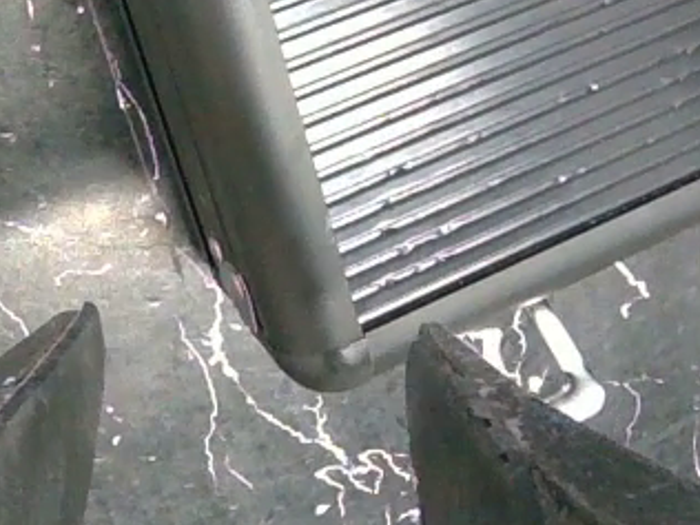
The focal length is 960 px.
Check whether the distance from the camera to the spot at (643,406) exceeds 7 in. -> Yes
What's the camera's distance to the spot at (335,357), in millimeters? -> 177 mm
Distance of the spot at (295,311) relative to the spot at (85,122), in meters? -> 0.072 m
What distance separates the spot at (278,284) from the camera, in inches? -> 6.7 in
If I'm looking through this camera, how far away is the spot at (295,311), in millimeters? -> 172 mm
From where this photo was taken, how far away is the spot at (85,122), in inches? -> 8.2 in
